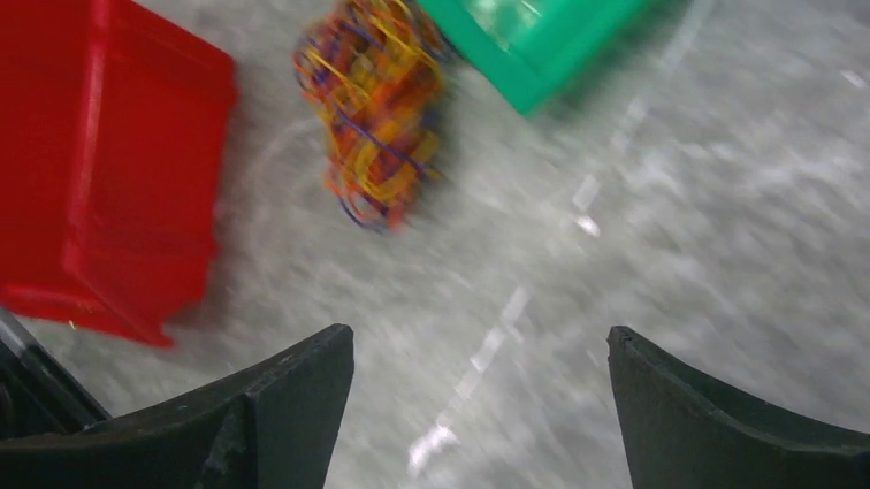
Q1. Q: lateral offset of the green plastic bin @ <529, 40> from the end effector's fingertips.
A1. Right by 0.7 inches

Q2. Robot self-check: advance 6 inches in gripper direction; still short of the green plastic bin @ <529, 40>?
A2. No

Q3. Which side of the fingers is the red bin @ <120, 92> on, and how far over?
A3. Left by 6.7 inches

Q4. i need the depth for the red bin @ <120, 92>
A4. About 9.0 inches

